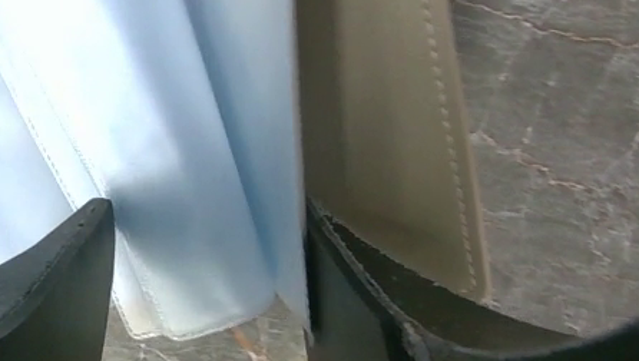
Prompt: Relative to the camera, is the spot at (414, 288) farther off than the spot at (517, 78)? Answer in JSON.
Response: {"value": false}

